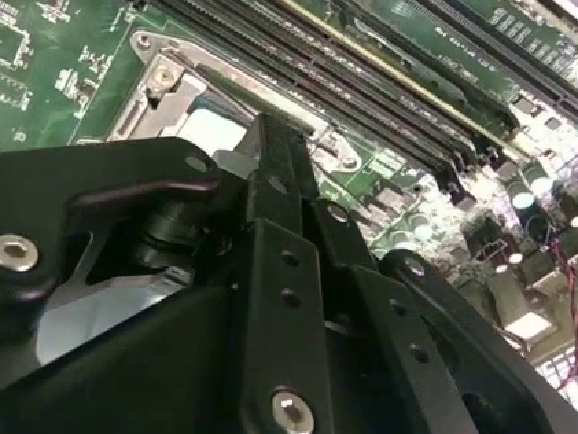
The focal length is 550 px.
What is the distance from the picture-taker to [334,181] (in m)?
0.236

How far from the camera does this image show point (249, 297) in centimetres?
8.1

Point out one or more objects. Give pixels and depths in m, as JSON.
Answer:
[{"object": "cpu", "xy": [212, 133], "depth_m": 0.210}]

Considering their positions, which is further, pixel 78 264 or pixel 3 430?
pixel 78 264

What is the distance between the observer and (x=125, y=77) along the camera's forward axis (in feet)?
0.662

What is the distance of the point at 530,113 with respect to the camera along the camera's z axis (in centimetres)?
21.4

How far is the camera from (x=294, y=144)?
0.495 ft

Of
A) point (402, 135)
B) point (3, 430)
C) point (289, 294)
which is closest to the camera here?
point (3, 430)

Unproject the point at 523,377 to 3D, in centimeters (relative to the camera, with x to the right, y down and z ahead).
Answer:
(4.1, 2.8, 10.1)

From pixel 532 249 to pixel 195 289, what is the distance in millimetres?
214

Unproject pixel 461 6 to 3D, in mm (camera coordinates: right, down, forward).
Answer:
(57, -70, 182)

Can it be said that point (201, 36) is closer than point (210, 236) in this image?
No

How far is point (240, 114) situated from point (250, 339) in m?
0.147

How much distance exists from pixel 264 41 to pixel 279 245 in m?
0.117

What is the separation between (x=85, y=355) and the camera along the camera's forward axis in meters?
0.067

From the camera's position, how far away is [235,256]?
0.323ft

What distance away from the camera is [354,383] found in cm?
8.5

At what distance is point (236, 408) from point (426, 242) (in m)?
0.208
